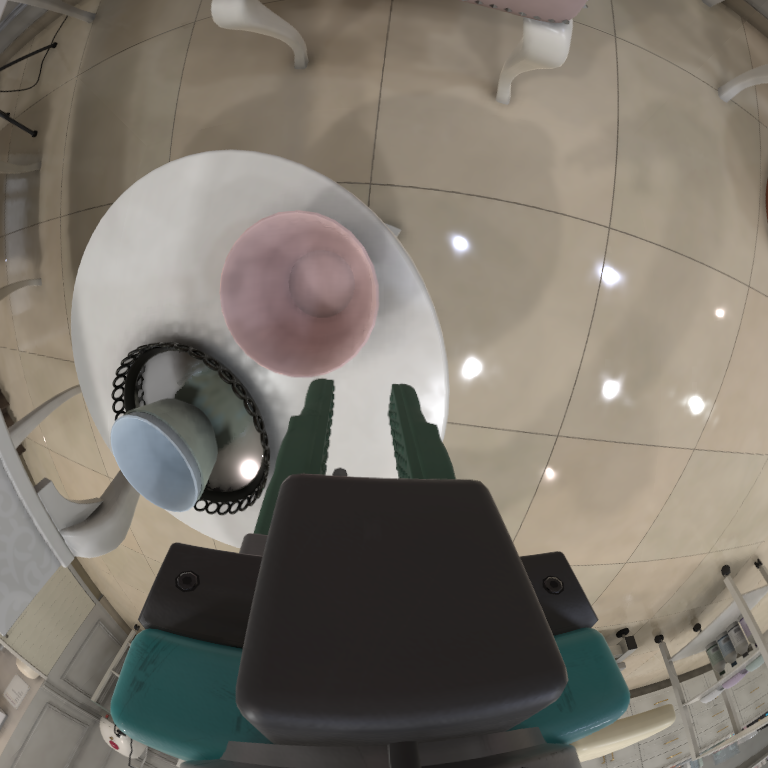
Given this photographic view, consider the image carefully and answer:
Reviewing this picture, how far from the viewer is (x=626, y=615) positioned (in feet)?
3.595

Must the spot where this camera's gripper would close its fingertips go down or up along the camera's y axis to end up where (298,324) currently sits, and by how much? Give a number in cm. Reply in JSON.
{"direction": "up", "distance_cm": 5.4}

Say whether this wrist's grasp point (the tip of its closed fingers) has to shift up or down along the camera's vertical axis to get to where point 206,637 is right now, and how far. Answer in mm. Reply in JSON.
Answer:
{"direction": "down", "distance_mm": 33}

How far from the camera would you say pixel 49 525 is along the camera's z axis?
12.84 inches

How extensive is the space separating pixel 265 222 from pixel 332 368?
0.342ft

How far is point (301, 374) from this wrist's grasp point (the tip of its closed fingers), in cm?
8.0

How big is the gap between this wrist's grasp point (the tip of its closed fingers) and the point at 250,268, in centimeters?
14.0

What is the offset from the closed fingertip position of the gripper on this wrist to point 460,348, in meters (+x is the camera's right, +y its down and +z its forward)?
(0.172, -0.081, 0.561)

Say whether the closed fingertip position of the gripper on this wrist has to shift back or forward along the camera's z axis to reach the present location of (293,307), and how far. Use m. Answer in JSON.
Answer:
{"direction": "forward", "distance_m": 0.108}

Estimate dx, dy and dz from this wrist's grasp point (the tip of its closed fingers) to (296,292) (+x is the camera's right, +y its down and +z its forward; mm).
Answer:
(-60, -81, 106)

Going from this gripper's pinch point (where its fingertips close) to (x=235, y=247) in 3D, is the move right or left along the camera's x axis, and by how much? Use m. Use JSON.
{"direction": "left", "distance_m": 0.086}

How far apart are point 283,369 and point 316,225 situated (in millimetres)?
100

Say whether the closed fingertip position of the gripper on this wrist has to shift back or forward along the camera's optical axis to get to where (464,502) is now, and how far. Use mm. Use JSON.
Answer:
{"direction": "back", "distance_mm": 122}

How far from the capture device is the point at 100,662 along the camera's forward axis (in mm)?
1519

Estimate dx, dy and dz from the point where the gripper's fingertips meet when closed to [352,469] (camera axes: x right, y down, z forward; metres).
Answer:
(-0.021, 0.078, 0.172)

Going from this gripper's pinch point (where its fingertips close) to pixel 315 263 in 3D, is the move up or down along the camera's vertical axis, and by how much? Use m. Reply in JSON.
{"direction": "up", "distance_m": 0.101}

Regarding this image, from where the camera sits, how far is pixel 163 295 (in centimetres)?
29.0

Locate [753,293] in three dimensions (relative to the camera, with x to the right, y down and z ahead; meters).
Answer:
(0.995, -0.244, 0.549)

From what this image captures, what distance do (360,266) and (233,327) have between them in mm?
101

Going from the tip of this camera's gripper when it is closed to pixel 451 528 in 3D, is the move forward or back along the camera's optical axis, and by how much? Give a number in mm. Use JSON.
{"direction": "back", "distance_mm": 127}
